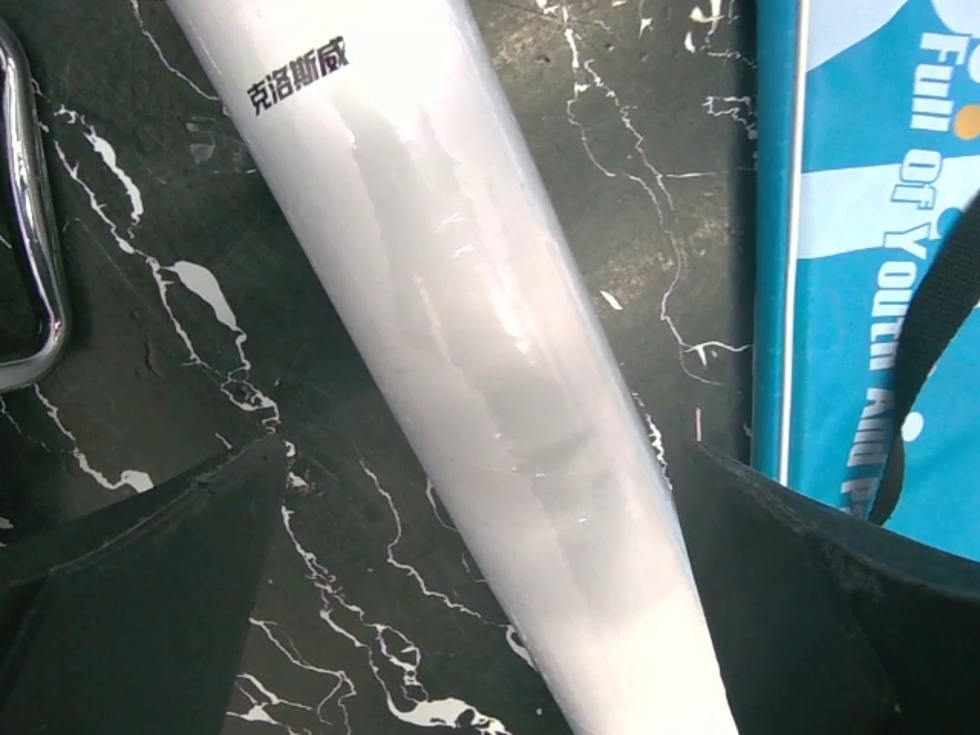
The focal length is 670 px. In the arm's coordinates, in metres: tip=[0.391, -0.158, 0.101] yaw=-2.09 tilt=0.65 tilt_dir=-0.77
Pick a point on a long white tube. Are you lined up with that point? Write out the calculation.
Long white tube: at (357, 84)
Spot straight below the gripper: (461, 419)
Error right in the image ≈ -0.023 m
Error up in the image ≈ 0.079 m
Image right, in the arm's axes = (cos(yaw), sin(yaw)) = (cos(-2.09), sin(-2.09)) = (-0.496, -0.868)
Image up, in the arm's axes = (-sin(yaw), cos(yaw)) = (0.868, -0.496)
Move = error right * image right + error up * image up = -0.023 * (-0.496, -0.868) + 0.079 * (0.868, -0.496) = (0.080, -0.019) m
Target = tip + move = (0.391, -0.158) + (0.080, -0.019) = (0.471, -0.177) m
Length of the move = sqrt(0.080^2 + (-0.019)^2) = 0.082 m
Lined up (within 0.02 m)? 0.082 >= 0.02, so no
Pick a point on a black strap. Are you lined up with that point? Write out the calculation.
Black strap: at (979, 245)
Spot straight below the gripper: (461, 419)
Error right in the image ≈ 0.194 m
Error up in the image ≈ 0.041 m
Image right, in the arm's axes = (cos(yaw), sin(yaw)) = (cos(-2.09), sin(-2.09)) = (-0.496, -0.868)
Image up, in the arm's axes = (-sin(yaw), cos(yaw)) = (0.868, -0.496)
Move = error right * image right + error up * image up = 0.194 * (-0.496, -0.868) + 0.041 * (0.868, -0.496) = (-0.061, -0.189) m
Target = tip + move = (0.391, -0.158) + (-0.061, -0.189) = (0.330, -0.347) m
Length of the move = sqrt((-0.061)^2 + (-0.189)^2) = 0.199 m
Lined up (within 0.02 m)? 0.199 >= 0.02, so no
